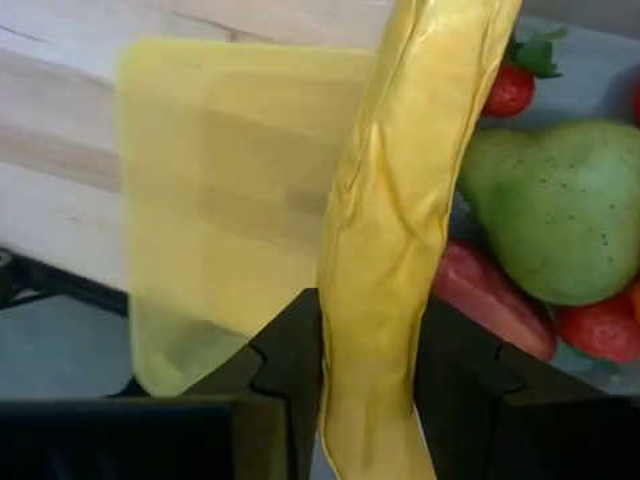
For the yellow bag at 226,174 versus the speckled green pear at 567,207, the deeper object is the yellow bag.
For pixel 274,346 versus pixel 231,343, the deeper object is pixel 231,343.
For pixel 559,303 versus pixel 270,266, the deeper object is pixel 270,266.
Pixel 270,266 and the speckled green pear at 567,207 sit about 17.3 cm from each other.
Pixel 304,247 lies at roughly 26.9 cm from the camera.
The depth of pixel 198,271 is 29.3 cm.
